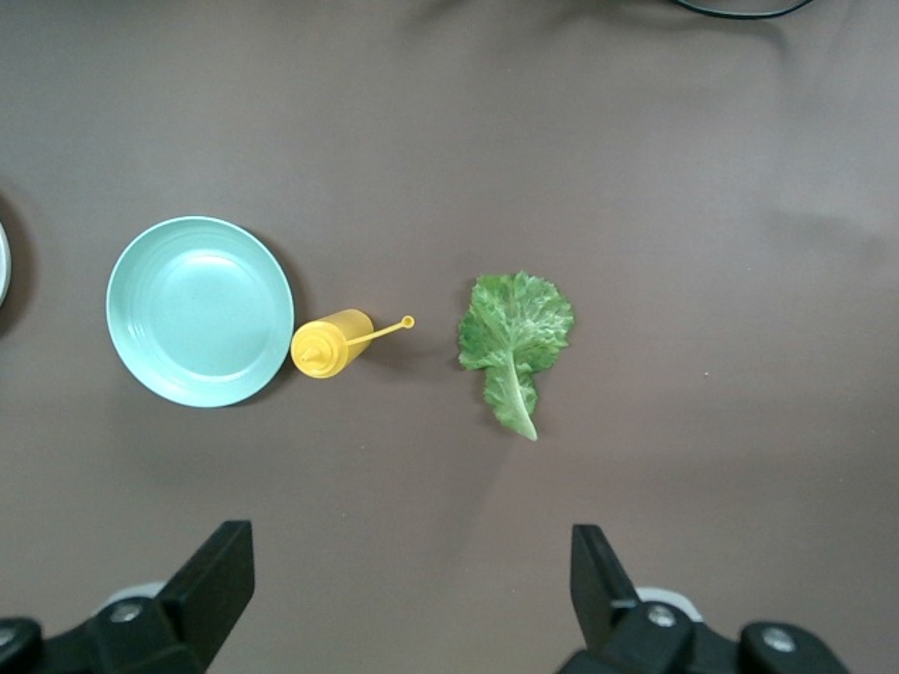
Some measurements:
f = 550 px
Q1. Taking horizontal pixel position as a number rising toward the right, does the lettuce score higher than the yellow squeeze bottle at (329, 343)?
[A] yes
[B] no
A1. A

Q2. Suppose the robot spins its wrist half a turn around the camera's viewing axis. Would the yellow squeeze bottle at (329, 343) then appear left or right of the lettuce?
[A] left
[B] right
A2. B

